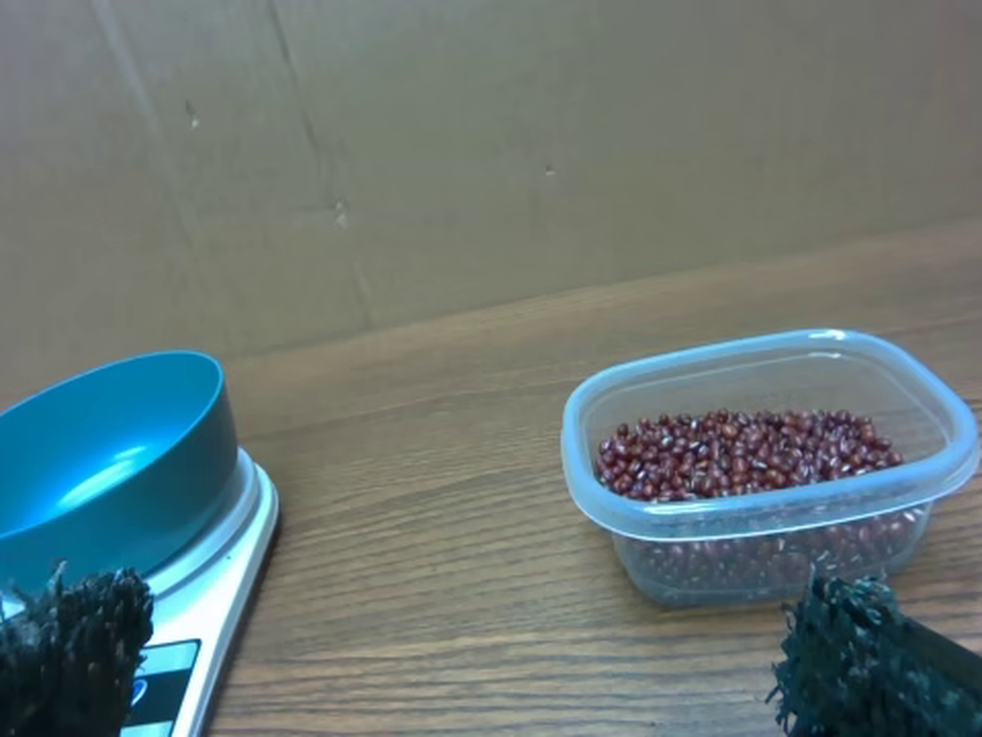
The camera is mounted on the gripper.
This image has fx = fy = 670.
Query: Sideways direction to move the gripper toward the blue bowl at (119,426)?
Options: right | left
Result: left
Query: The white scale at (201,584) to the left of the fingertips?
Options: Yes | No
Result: Yes
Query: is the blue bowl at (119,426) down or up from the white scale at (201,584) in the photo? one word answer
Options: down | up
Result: up
